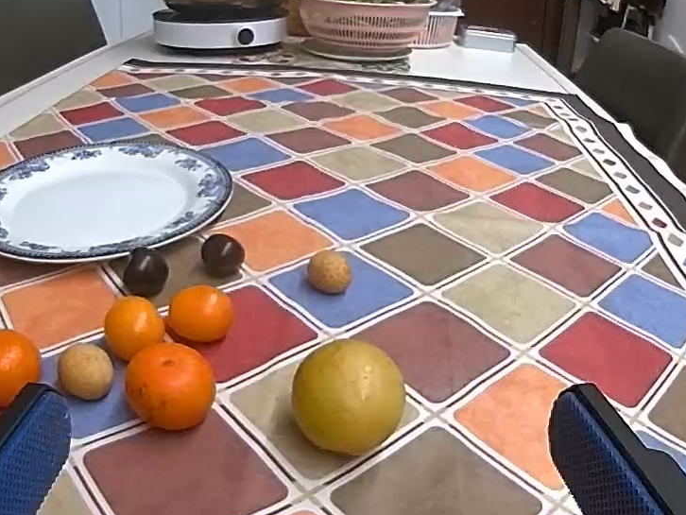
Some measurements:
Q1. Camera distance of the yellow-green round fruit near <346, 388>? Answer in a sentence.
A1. The yellow-green round fruit near <346, 388> is at a depth of 22.8 cm.

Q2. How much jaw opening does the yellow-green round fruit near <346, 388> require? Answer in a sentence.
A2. A gripper closing on the yellow-green round fruit near <346, 388> needs an opening of about 4.7 cm.

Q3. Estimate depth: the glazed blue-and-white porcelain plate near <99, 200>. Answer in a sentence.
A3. The distance from the camera to the glazed blue-and-white porcelain plate near <99, 200> is 45.0 cm.

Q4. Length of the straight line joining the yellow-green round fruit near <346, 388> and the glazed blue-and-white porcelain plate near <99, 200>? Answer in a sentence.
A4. Taking depth into account, the yellow-green round fruit near <346, 388> and the glazed blue-and-white porcelain plate near <99, 200> are 30.0 cm apart.

